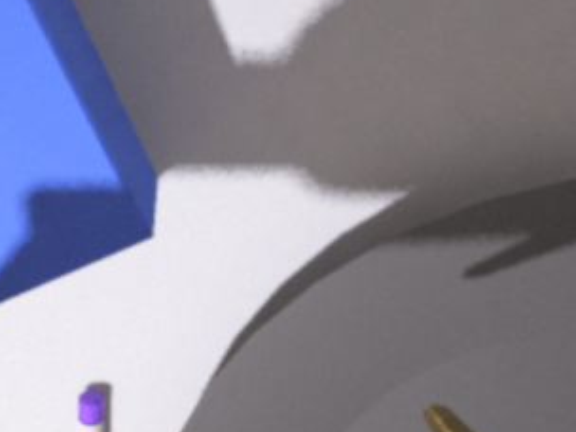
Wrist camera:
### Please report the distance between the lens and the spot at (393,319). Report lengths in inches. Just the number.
6.4

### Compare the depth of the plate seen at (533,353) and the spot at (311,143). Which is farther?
plate seen at (533,353)

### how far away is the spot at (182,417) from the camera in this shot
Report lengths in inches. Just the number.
6.9

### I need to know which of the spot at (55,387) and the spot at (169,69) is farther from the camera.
spot at (55,387)

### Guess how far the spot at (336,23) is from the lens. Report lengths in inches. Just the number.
5.7

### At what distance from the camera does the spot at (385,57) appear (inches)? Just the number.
5.9

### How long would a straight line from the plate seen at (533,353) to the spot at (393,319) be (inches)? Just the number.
2.0

